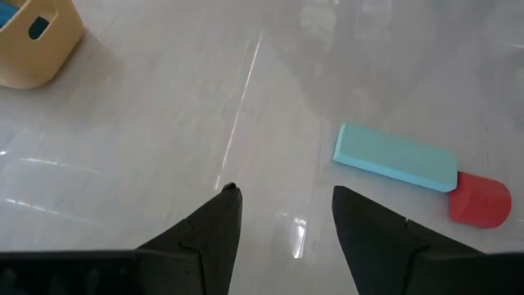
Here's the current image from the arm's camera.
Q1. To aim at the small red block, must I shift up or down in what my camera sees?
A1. down

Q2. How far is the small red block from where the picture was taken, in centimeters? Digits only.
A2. 18.6

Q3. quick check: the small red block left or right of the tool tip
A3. right

